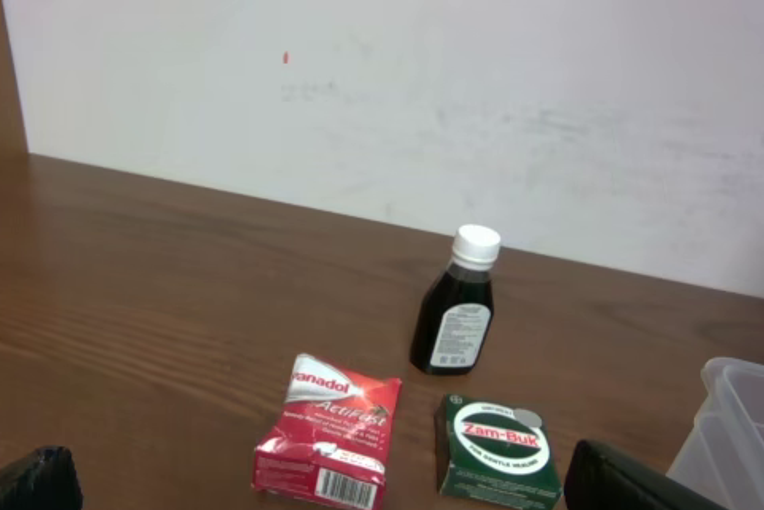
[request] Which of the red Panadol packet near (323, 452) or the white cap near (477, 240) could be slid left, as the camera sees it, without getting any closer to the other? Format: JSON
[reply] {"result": "the red Panadol packet"}
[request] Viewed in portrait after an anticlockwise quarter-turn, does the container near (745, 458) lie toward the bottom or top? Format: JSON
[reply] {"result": "top"}
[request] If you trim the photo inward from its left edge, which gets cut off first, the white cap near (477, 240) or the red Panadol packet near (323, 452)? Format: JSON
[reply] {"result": "the red Panadol packet"}
